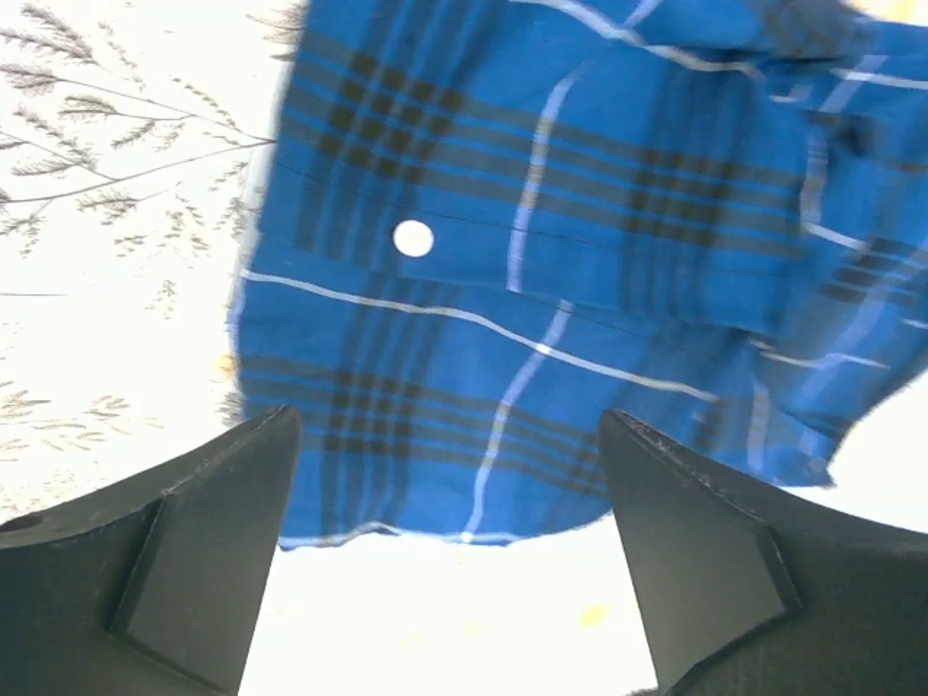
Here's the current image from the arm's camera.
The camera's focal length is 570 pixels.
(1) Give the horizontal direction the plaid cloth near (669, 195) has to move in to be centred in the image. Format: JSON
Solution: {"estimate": "left"}
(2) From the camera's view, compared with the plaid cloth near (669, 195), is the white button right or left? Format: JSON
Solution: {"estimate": "left"}
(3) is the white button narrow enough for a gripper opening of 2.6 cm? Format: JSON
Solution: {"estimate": true}
